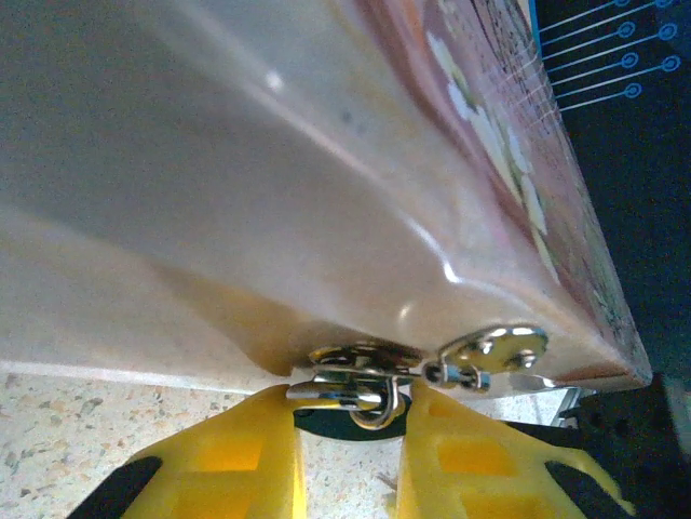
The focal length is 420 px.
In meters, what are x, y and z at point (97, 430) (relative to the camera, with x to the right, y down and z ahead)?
(-0.074, 0.051, 0.124)

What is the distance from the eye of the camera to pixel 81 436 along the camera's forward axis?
121 mm

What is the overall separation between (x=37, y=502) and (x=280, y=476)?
9.0cm

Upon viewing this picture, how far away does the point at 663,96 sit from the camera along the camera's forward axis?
1.665 ft

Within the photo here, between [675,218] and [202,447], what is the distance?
63.9 cm

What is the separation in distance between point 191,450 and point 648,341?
2.202ft

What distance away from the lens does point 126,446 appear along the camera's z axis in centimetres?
13.0

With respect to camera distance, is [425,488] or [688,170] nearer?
[425,488]

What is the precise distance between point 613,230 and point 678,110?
0.522ft

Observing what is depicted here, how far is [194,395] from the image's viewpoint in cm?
14.8

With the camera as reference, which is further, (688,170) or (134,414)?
(688,170)

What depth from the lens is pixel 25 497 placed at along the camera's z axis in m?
0.110

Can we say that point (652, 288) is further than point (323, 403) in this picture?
Yes

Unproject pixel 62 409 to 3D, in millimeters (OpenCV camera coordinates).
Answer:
(-80, 42, 118)

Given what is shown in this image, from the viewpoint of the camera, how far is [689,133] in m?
0.501

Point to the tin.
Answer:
(270, 161)

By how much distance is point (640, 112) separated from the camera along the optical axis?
52.4 cm

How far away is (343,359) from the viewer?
0.081 metres
